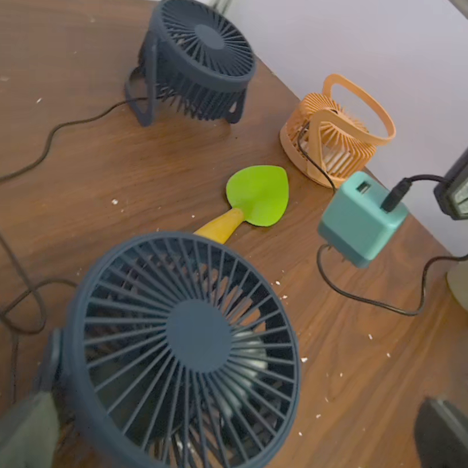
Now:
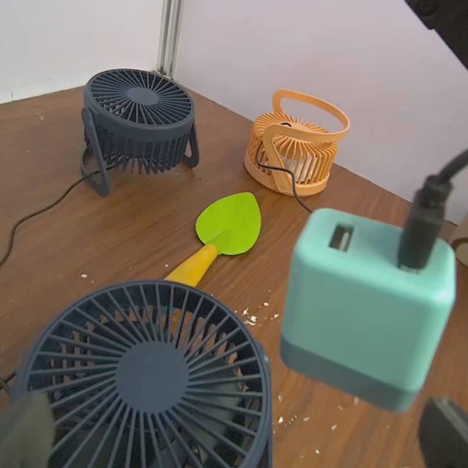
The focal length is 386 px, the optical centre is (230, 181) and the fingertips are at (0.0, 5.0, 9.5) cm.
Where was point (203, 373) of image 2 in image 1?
[245, 346]
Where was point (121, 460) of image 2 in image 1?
[167, 407]
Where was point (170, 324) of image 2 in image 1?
[217, 288]
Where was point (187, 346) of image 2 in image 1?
[229, 314]
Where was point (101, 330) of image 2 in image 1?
[155, 274]
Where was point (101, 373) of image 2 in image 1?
[152, 318]
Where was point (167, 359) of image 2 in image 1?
[213, 323]
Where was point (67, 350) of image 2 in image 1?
[125, 287]
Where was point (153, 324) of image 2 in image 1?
[202, 284]
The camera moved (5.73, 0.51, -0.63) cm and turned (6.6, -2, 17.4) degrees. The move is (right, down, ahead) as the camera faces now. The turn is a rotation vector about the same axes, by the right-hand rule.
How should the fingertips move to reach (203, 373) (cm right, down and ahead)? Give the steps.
Match in image 1: (245, 346)
Lens distortion: small
Corrected for the turn = (245, 346) rotated by (-6.6, 2, -17.4) degrees = (318, 387)
Parallax in x = 318 - 203 = 115 px
Pixels from centre = 318 - 230 = 88 px
Depth = (focal length * move right - pixels from centre * move ahead) / parallax = (386 * 5.73 - 88 * (-0.63)) / 115 = (2211.78 - (-55.44)) / 115 = 2267.22 / 115 = 19.7 cm
Right of the camera ~ -1.4 cm
Down from the camera ~ 9.1 cm
From the fingertips = (right, down, depth) - fingertips = (-1.4, 9.1, 19.7) - (0.0, 5.0, 9.5) = (-1.4, 4.1, 10.2) cm
Between the fingers? no
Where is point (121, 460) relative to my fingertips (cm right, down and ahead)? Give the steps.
Match in image 1: (167, 407)
Lens distortion: small
Corrected for the turn = (167, 407) rotated by (-6.6, 2, -17.4) degrees = (259, 478)
Parallax in x = 259 - 121 = 138 px
Pixels from centre = 259 - 230 = 29 px
Depth = (focal length * move right - pixels from centre * move ahead) / parallax = (386 * 5.73 - 29 * (-0.63)) / 138 = (2211.78 - (-18.27)) / 138 = 2230.05 / 138 = 16.2 cm
Right of the camera ~ -4.6 cm
Down from the camera ~ 10.9 cm
From the fingertips = (right, down, depth) - fingertips = (-4.6, 10.9, 16.2) - (0.0, 5.0, 9.5) = (-4.6, 5.9, 6.7) cm
Between the fingers? no
